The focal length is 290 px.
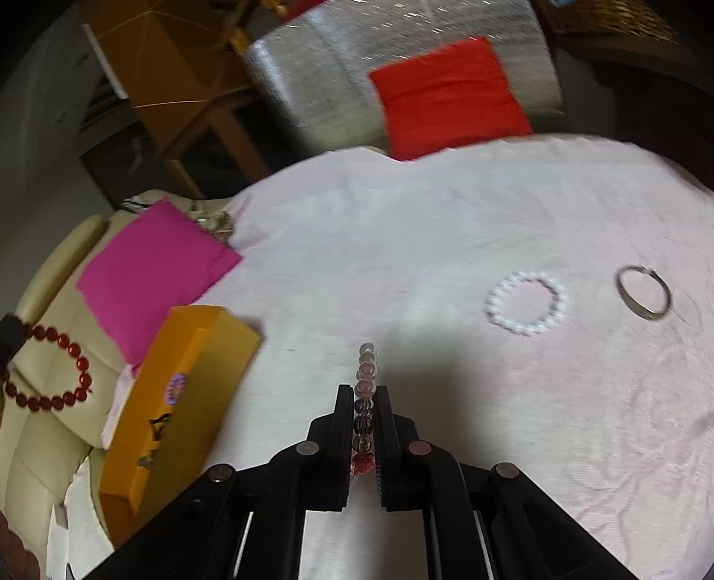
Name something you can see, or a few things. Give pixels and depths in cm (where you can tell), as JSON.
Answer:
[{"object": "metal bangle", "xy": [643, 293]}, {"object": "white bead bracelet", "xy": [525, 302]}, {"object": "orange box", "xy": [187, 400], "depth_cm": 23.7}, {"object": "pale cloth", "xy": [446, 224], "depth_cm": 33.0}]

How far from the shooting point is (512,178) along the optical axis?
13.92 inches

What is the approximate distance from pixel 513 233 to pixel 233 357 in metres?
0.333

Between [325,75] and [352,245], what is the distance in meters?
0.823

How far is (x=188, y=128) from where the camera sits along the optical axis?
80.8 centimetres

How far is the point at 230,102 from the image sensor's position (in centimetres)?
79.7

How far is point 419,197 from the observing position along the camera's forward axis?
16.61 inches

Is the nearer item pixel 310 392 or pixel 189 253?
pixel 310 392

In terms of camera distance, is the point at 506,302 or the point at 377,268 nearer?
the point at 506,302

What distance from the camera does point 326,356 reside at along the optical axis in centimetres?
26.7

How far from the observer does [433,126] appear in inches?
25.80

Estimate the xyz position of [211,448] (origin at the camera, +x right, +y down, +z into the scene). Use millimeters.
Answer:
(-162, 169, 246)

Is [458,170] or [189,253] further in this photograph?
[189,253]

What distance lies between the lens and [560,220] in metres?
0.249

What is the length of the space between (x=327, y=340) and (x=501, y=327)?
0.544 ft

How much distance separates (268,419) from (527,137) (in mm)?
755

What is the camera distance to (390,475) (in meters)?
0.067

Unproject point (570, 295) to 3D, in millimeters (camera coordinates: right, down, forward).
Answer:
(175, 0, 186)
